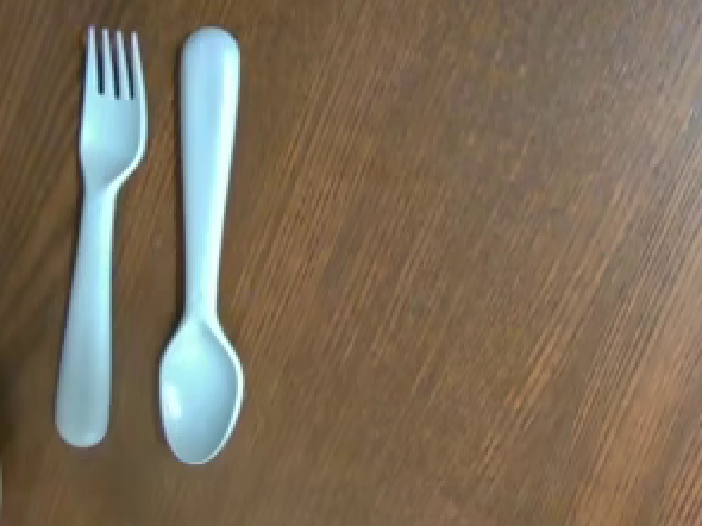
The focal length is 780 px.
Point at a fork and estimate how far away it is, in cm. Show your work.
Location: (113, 136)
Opposite edges: (86, 447), (121, 32)
Size in pixels = √((121 - 86)² + (447 - 32)²) = 416 px
True size ≈ 16.2 cm
Depth = focal length · true size / size in pixels = 780 · 16.2 / 416 = 30.4 cm
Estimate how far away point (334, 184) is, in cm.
28.6
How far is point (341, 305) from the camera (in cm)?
29.3
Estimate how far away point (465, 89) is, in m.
0.274
